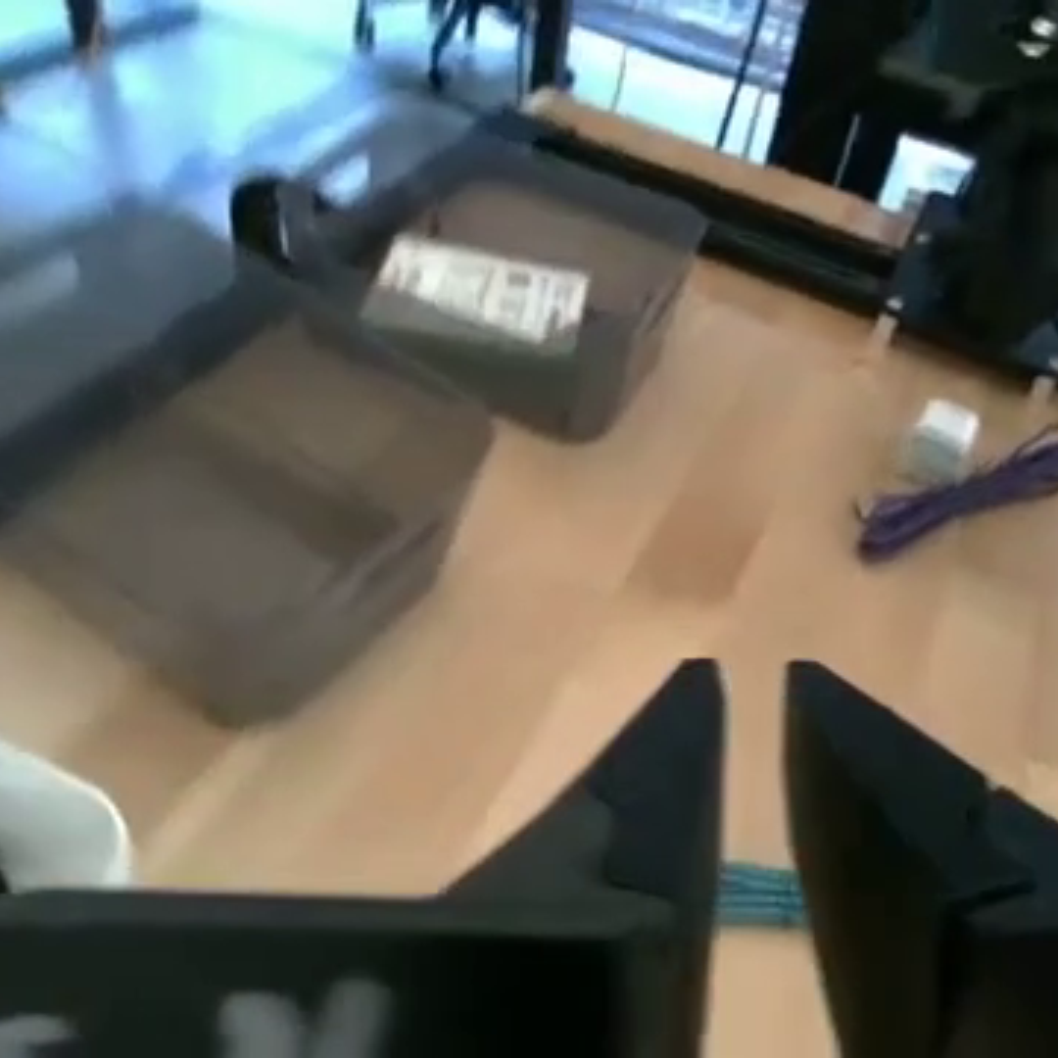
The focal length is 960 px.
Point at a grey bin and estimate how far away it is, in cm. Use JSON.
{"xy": [204, 459], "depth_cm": 42.5}
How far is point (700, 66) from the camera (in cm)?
304.5
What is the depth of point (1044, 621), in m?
0.463
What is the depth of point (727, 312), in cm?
60.8
